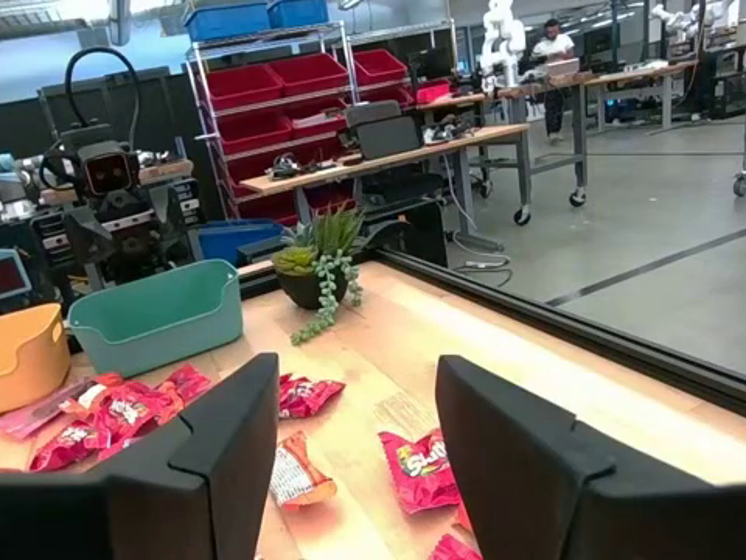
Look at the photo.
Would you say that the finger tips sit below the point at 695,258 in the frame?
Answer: Yes.
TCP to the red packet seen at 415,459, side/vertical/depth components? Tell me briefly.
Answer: Move the gripper 58 mm to the right, 172 mm down and 177 mm forward.
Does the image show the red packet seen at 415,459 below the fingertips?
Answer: Yes.
